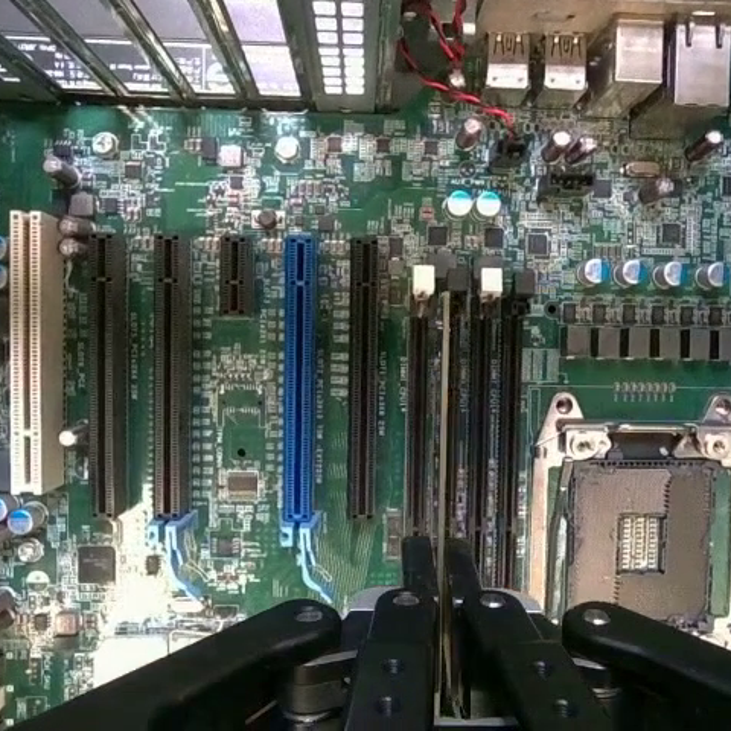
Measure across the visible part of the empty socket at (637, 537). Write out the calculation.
True size ≈ 4.7 cm
Endpoints: (574, 534), (708, 542)
Size in the image = sqrt((708 - 574)^2 + (542 - 534)^2) = 134 px
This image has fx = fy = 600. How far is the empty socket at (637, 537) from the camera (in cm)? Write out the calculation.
Distance = focal length * true size / size in the image = 600 * 4.7 / 134 = 21.0 cm
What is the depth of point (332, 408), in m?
0.20
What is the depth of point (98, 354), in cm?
18.6
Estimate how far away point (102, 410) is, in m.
0.19
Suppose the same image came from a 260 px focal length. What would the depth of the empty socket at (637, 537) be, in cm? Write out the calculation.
Distance = focal length * true size / size in the image = 260 * 4.7 / 134 = 9.1 cm
